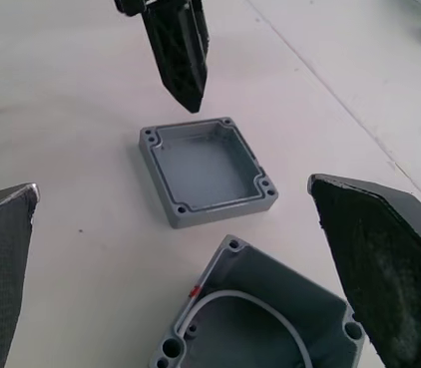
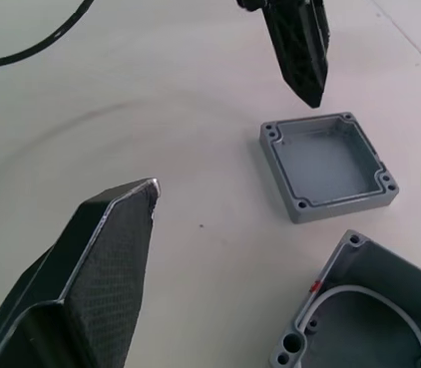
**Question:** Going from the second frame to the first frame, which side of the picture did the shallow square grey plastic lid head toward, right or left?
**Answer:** left

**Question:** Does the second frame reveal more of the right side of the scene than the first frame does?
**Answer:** no

